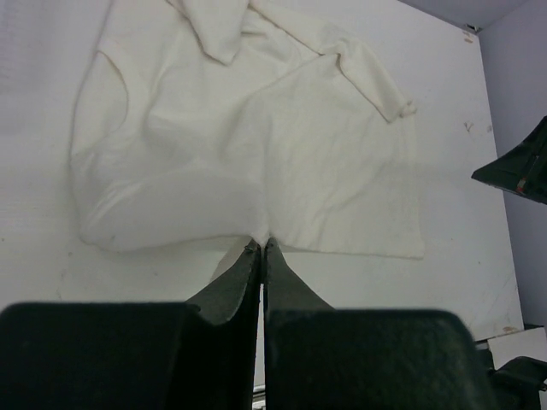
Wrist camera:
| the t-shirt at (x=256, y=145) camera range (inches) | 19 |
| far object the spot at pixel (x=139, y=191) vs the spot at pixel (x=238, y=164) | spot at pixel (x=238, y=164) |
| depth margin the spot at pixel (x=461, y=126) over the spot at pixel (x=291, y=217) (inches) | 9 |
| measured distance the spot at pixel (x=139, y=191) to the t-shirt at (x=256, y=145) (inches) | 7 |
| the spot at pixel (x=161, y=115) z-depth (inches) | 17 |
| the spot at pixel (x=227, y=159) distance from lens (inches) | 18 |
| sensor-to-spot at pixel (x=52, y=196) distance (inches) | 14 |
